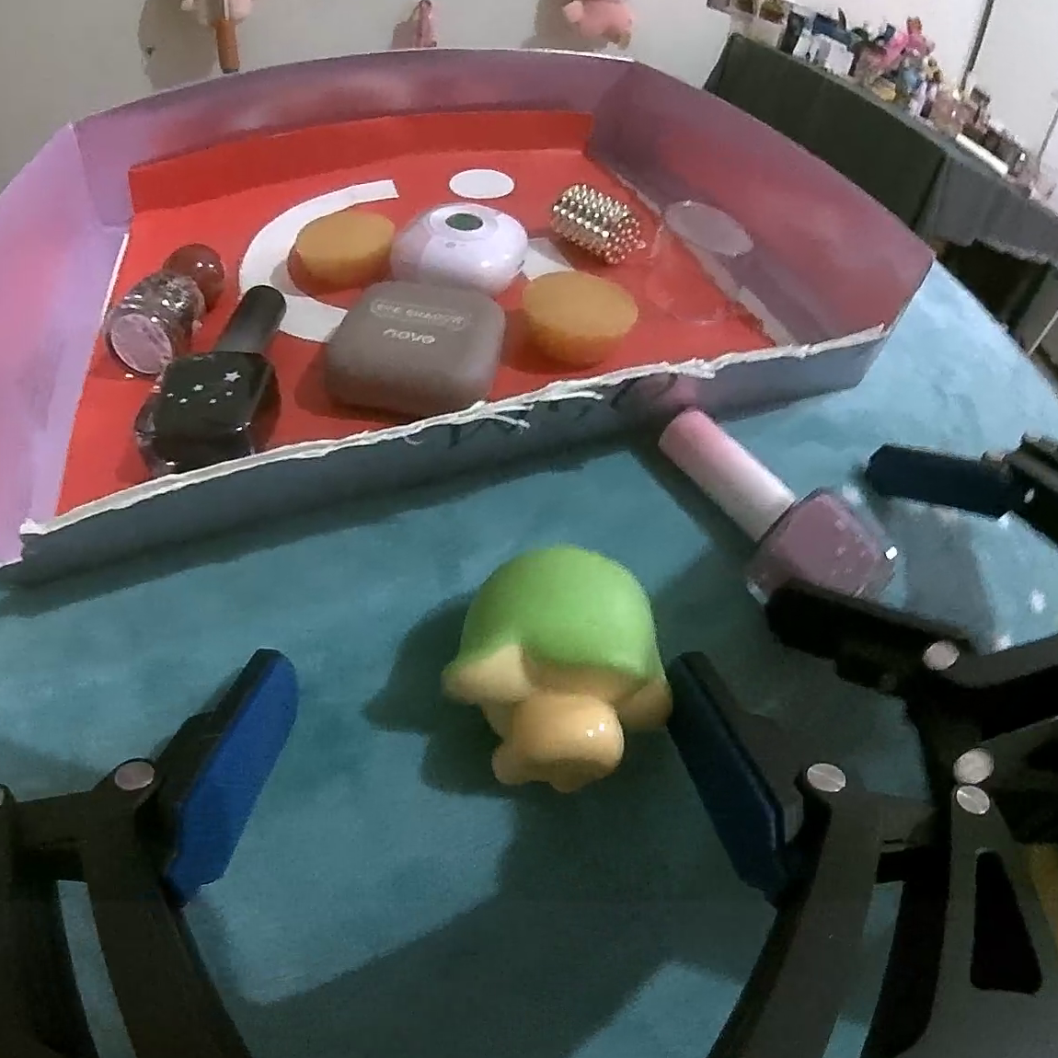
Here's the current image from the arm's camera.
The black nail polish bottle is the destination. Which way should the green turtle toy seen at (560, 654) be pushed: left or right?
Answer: Left.
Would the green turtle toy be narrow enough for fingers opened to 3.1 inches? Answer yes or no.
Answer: Yes.
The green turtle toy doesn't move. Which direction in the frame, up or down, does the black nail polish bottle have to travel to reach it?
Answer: Down.
